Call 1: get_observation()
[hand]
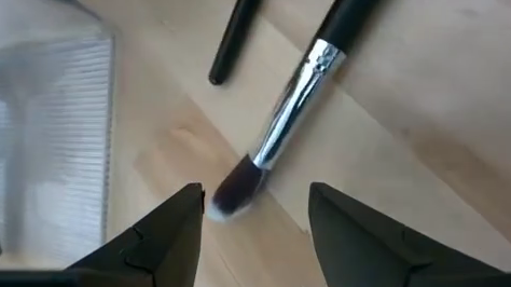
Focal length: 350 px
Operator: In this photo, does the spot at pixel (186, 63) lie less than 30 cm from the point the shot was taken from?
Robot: yep
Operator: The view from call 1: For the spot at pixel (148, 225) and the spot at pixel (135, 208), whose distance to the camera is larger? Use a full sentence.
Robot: Between the spot at pixel (148, 225) and the spot at pixel (135, 208), the more distant from the lens is the spot at pixel (135, 208).
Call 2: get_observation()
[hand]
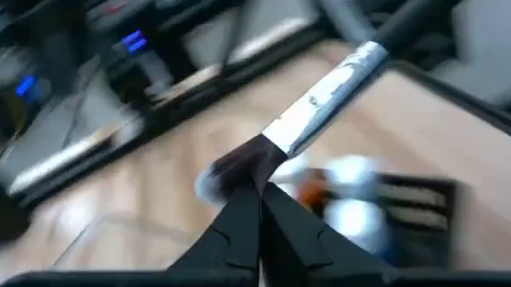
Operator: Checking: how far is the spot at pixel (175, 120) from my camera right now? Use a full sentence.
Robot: The image puts the spot at pixel (175, 120) at a depth of 63.4 cm.
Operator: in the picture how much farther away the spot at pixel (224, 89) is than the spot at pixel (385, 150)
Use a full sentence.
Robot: Taking the spot at pixel (385, 150) as the reference, the spot at pixel (224, 89) is farther away by 24.1 cm.
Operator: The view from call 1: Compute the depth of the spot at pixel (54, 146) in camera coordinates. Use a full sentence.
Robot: The distance from the camera to the spot at pixel (54, 146) comes out to 18.5 cm.
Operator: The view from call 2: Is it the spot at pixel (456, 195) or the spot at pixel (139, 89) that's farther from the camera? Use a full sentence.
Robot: Of the spot at pixel (456, 195) and the spot at pixel (139, 89), the one farther from the camera is the spot at pixel (139, 89).
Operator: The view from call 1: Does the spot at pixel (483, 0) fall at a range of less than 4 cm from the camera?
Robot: nope
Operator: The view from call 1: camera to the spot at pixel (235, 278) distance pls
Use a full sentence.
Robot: The range from the camera to the spot at pixel (235, 278) is 13.6 cm.
